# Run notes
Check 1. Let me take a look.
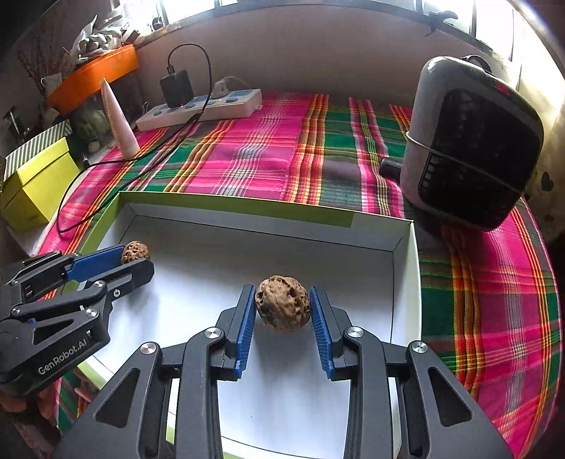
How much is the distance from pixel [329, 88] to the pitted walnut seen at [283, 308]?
approximately 425 mm
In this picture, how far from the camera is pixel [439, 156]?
approximately 112 mm
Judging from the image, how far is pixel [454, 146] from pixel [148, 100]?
approximately 636 mm
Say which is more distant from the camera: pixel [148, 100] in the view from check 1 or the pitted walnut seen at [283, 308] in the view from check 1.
pixel [148, 100] in the view from check 1
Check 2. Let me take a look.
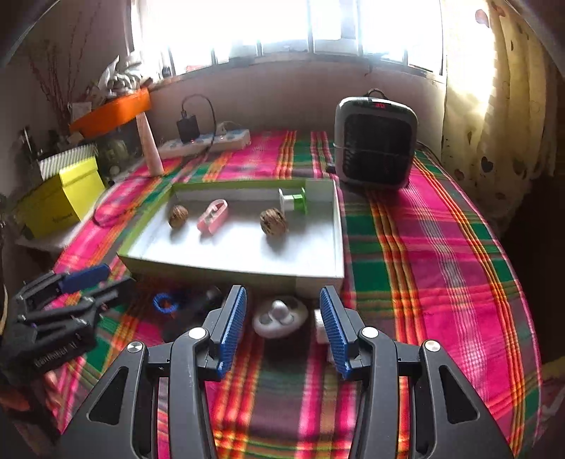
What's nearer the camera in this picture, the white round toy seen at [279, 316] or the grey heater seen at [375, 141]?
the white round toy
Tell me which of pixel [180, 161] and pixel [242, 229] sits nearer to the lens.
pixel [242, 229]
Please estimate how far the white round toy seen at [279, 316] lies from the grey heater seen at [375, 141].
approximately 243 mm
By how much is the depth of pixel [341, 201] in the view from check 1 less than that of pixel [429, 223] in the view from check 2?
70 mm
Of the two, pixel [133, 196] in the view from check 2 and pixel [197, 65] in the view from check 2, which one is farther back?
pixel [197, 65] in the view from check 2
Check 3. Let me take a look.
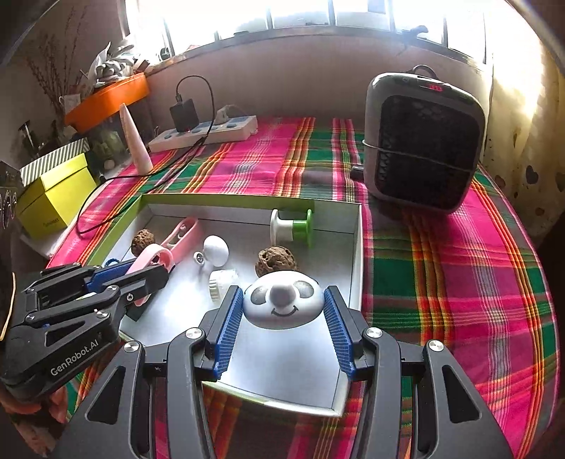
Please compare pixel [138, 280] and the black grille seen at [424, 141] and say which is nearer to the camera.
pixel [138, 280]
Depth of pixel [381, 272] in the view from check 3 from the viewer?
approximately 158 mm
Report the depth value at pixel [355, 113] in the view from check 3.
approximately 411 mm
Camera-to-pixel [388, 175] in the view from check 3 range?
approximately 178 mm
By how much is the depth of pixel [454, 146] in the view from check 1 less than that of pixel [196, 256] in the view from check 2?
134 mm
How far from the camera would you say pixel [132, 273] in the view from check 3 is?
approximately 118 mm
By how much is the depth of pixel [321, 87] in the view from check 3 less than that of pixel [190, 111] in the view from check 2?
149 mm
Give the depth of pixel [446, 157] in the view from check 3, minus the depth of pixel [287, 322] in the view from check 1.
37 mm
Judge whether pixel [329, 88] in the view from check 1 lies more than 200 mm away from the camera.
yes
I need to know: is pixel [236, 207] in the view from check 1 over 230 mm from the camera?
no
